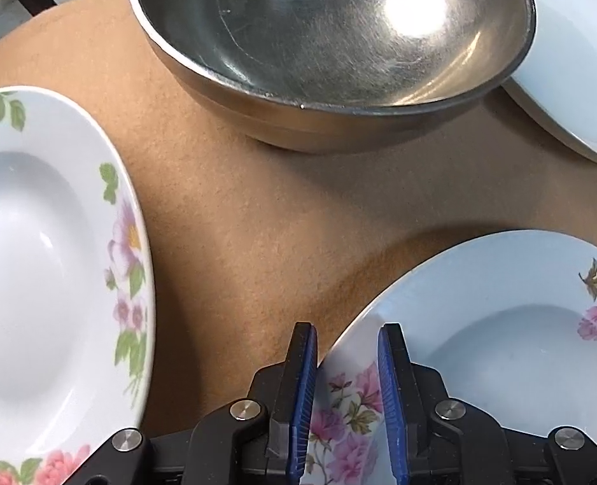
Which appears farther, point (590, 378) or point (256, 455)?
point (590, 378)

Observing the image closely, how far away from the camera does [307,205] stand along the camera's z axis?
6.17 inches

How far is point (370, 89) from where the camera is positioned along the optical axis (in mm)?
136

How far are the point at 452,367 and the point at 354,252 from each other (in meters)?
0.059

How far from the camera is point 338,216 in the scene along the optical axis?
156 mm

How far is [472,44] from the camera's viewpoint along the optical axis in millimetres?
125

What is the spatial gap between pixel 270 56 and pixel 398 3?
6.2 cm

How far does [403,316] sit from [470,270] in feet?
0.100

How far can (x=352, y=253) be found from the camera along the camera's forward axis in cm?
15.4

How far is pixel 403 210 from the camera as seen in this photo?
159mm

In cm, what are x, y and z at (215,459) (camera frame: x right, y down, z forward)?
(-1.7, 4.0, 6.5)

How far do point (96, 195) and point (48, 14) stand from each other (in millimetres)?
144

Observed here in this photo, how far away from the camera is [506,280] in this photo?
0.131 m

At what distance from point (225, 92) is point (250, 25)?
61 millimetres

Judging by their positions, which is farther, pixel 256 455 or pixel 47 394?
pixel 47 394

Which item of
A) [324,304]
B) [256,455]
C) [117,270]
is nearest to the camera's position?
[256,455]

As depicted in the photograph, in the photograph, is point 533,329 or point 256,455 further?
point 533,329

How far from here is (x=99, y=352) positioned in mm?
127

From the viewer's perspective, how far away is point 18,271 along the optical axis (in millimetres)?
142

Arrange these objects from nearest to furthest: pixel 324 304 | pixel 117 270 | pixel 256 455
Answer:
pixel 256 455
pixel 117 270
pixel 324 304

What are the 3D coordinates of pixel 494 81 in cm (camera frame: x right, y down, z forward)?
(5.4, -4.6, 9.4)

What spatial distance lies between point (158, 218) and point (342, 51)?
0.098 meters

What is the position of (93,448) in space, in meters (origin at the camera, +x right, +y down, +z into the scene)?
(-0.074, 0.071, 0.110)
